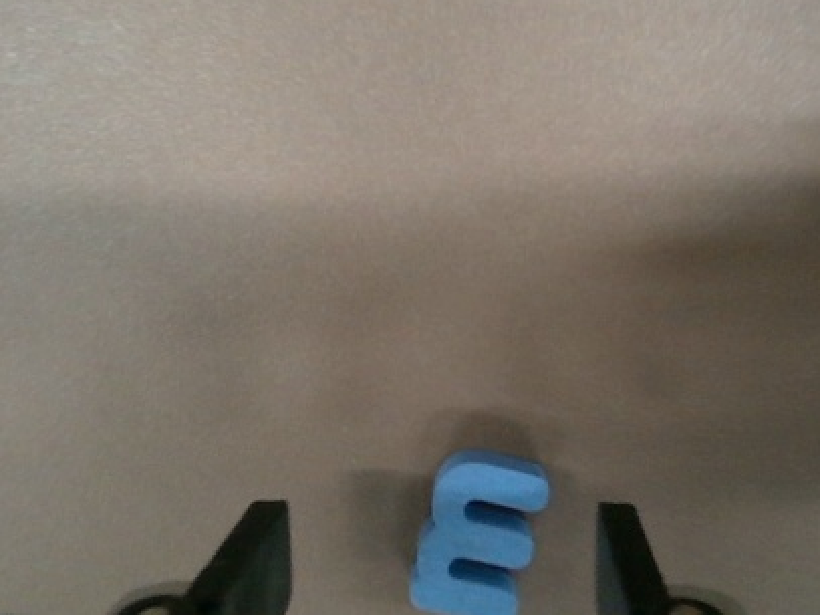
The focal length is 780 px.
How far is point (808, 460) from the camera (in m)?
0.174
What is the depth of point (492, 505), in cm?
17.2
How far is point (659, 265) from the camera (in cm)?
16.6
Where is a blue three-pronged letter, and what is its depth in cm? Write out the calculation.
Location: (478, 537)
Edge pixels: (426, 522), (533, 551)
Apparent size = √((533 - 426)² + (551 - 522)²) = 111 px
Actual size ≈ 2.4 cm
Depth = focal length × actual size / apparent size = 780 × 2.4 / 111 = 16.9 cm
